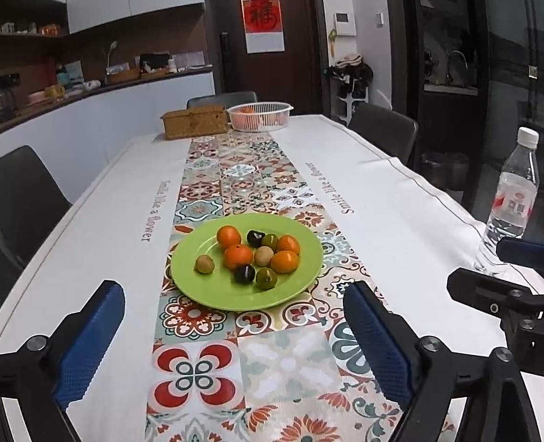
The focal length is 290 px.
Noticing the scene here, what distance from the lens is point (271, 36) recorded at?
214.4 cm

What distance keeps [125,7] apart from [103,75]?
63.3cm

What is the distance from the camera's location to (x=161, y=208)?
1.948ft

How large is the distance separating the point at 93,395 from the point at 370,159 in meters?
0.809

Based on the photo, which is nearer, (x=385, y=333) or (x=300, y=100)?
(x=385, y=333)

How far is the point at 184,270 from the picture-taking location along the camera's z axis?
1.304 ft

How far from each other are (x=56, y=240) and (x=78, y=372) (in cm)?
58.1

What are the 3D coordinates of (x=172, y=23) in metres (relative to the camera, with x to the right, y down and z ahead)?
(-0.717, -1.510, 1.767)

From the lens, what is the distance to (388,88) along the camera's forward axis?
73.81 inches

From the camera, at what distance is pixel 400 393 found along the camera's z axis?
70 millimetres

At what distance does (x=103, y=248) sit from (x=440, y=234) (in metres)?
0.614

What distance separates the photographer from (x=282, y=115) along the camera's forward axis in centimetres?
109.4

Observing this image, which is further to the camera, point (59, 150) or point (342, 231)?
point (59, 150)

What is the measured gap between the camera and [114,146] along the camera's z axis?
6.184 ft

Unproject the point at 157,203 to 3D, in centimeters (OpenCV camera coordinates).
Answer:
(-25.5, -3.8, 61.4)

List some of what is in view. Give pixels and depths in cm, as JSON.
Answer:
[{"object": "white basket", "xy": [260, 115], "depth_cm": 103.2}, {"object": "long table", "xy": [403, 194], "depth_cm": 59.6}, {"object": "fruits", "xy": [265, 256], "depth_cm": 40.8}, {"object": "wicker box", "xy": [195, 122], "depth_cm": 106.2}, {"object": "green plate", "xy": [304, 284], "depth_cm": 36.2}]

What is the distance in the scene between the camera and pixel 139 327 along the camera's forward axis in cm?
32.5

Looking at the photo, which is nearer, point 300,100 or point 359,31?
point 359,31
